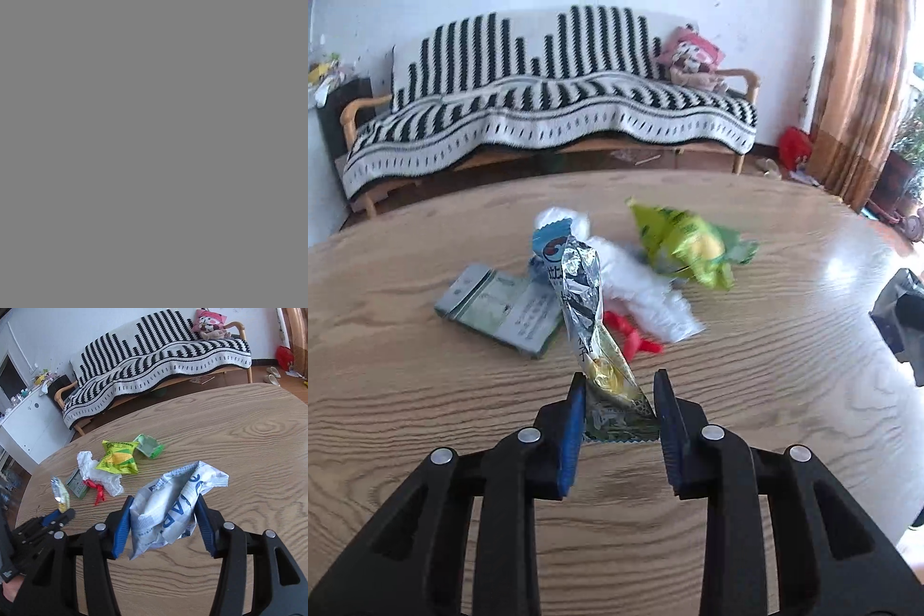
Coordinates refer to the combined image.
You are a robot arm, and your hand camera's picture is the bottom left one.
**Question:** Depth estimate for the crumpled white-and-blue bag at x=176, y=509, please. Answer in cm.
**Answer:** Estimated at 10 centimetres.

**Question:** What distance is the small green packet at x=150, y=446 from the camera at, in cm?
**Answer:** I'd estimate 28 centimetres.

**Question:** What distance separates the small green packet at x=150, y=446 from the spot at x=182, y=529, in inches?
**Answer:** Around 8 inches.

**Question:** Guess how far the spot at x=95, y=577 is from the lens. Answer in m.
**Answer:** Around 0.04 metres.

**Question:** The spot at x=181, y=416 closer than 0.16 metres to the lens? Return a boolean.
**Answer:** false

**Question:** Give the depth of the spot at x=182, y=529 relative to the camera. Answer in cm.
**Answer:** About 10 centimetres from the camera.

